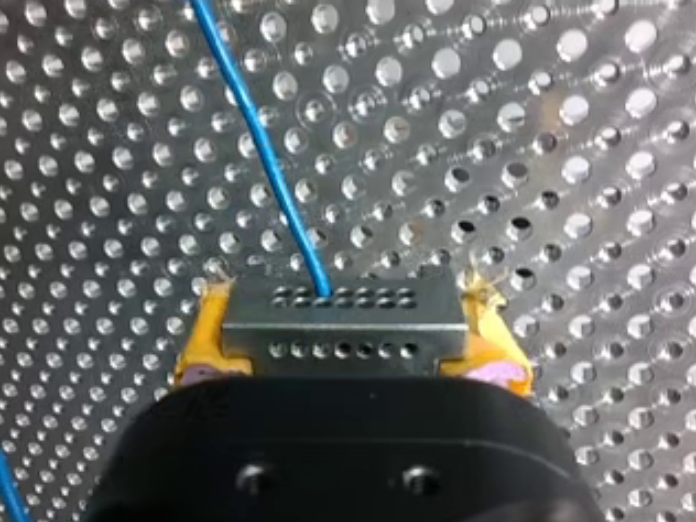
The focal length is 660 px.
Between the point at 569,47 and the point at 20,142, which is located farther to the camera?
the point at 20,142

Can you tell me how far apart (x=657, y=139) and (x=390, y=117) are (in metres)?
0.09

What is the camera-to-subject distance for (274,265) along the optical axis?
0.920 ft

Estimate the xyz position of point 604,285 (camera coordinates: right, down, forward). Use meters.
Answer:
(0.094, 0.009, 0.242)

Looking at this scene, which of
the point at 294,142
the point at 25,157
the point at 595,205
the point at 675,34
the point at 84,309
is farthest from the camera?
the point at 84,309

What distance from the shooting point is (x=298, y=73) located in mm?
242

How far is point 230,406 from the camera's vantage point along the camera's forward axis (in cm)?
8.5

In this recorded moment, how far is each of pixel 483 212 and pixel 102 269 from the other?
18.2 centimetres

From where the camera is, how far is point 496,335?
130mm

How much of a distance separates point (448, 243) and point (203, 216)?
0.346ft

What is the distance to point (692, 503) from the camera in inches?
10.57

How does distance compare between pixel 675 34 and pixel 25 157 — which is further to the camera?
pixel 25 157

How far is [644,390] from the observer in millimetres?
255

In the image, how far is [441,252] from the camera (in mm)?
255

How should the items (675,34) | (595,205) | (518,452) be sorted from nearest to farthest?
(518,452) → (675,34) → (595,205)

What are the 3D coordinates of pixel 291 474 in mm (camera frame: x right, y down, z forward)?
(-6, 24, 75)

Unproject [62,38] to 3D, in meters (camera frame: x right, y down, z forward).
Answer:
(-0.114, -0.089, 0.266)

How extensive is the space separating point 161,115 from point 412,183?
105 millimetres

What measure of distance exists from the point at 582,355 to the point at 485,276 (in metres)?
0.05

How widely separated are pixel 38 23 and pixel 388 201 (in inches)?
6.20

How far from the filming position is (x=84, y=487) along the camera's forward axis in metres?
0.38

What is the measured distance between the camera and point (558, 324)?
0.833 feet

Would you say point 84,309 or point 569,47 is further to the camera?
point 84,309
